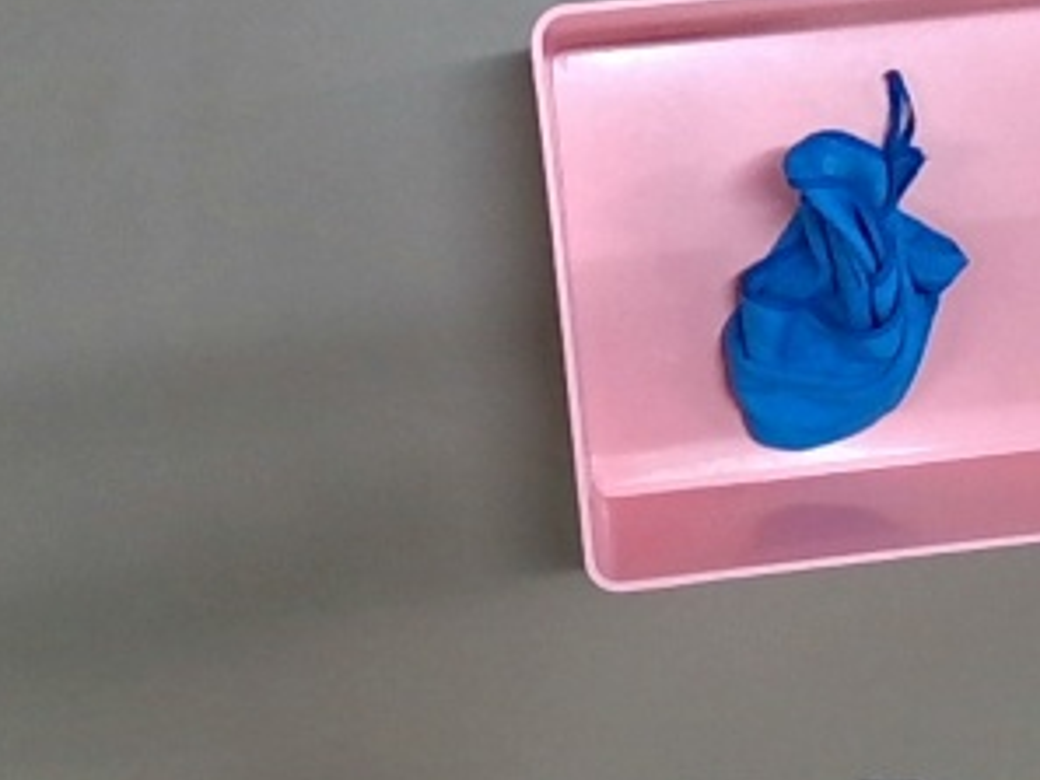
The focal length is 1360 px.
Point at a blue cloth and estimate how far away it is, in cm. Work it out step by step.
Position in the image: (838, 320)
Edge pixels: (785, 449), (912, 112)
Size in pixels = sqrt((912 - 785)^2 + (449 - 112)^2) = 360 px
True size: about 16.9 cm
Depth = focal length * true size / size in pixels = 1360 * 16.9 / 360 = 63.8 cm
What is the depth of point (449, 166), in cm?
62.9
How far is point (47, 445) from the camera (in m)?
0.643
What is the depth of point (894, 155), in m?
0.624
